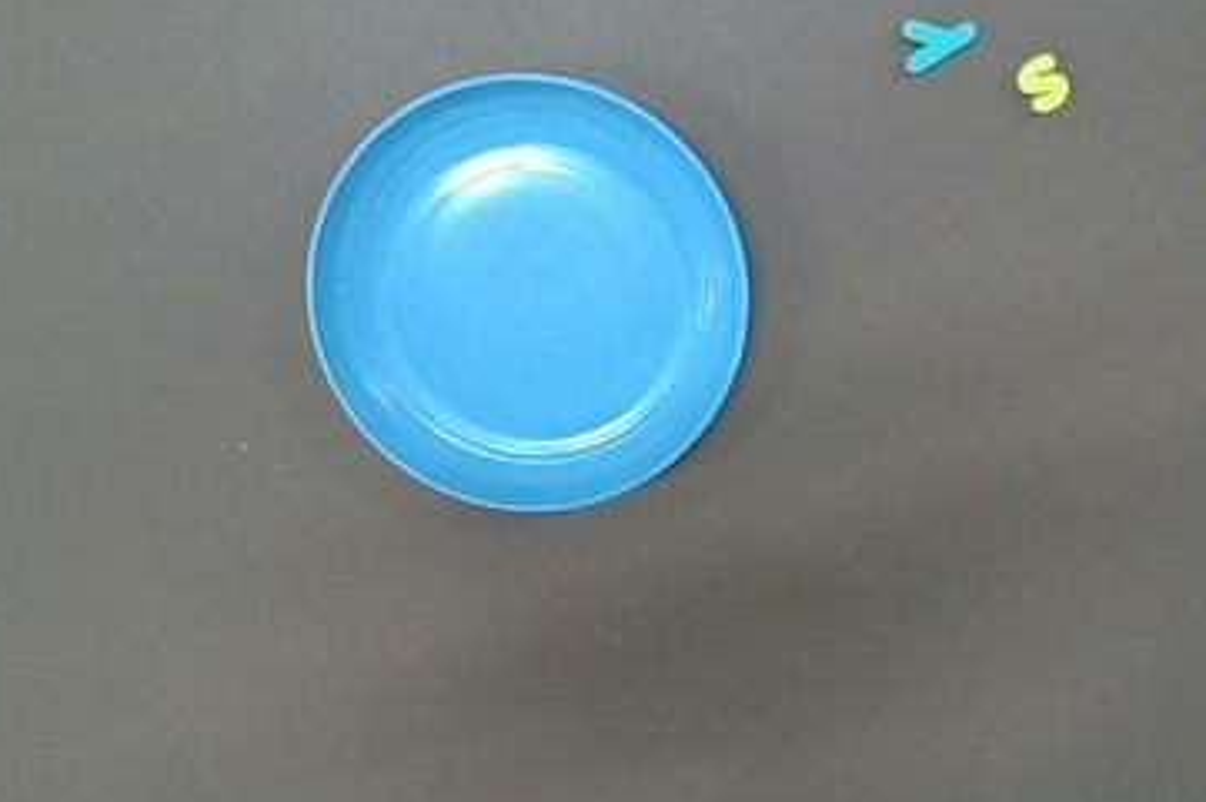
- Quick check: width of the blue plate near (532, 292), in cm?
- 19.8 centimetres
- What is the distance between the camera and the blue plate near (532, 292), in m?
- 0.598 metres
